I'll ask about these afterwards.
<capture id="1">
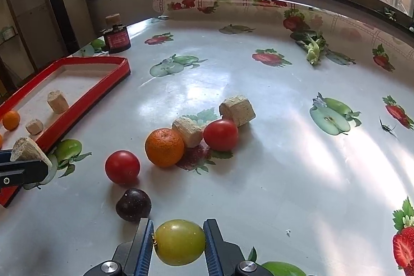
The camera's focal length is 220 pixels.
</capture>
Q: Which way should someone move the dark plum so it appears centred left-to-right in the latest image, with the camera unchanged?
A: right
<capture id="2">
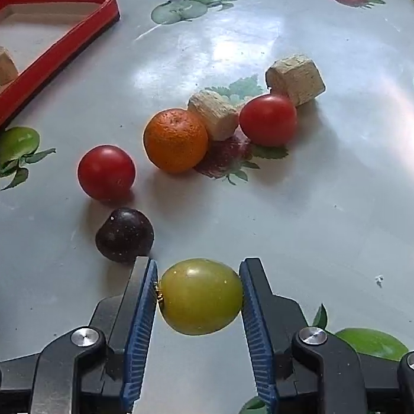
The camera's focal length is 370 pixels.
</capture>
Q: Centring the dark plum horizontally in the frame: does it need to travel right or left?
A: right
